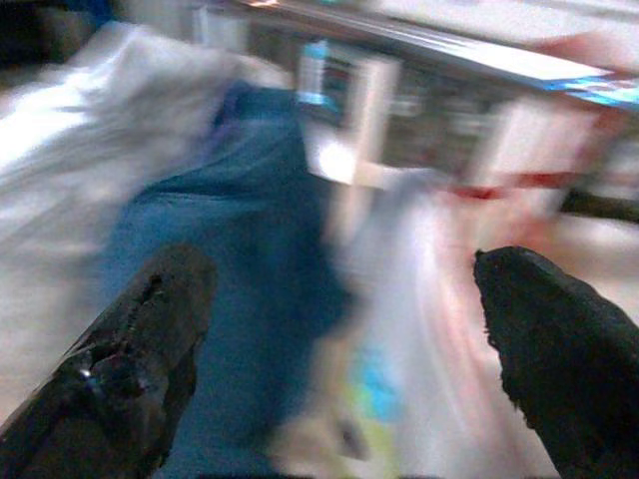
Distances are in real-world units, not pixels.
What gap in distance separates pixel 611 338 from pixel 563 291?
12 millimetres

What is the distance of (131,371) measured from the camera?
6.2 centimetres

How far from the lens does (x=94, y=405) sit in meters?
0.058

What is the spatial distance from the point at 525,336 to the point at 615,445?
0.021 meters

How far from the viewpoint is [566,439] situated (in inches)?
2.78

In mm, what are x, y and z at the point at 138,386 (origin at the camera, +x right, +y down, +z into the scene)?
(-28, 24, 64)

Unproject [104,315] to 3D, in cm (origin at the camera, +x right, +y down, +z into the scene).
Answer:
(-3.7, 1.4, 7.1)

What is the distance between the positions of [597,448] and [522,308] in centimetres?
2.6

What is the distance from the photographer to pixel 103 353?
0.060m

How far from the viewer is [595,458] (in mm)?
65

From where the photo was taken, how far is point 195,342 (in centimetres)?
8.7

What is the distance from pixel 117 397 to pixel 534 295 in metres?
0.078

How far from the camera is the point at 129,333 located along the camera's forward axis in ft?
0.211

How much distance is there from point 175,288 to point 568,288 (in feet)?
0.247

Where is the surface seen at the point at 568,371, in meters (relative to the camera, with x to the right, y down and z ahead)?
(0.044, 0.024, 0.071)

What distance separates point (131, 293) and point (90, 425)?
23 mm

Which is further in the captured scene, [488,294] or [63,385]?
[488,294]

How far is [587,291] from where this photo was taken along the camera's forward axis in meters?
0.076

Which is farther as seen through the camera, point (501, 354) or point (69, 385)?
point (501, 354)

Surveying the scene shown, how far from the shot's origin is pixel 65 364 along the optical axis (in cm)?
6.0
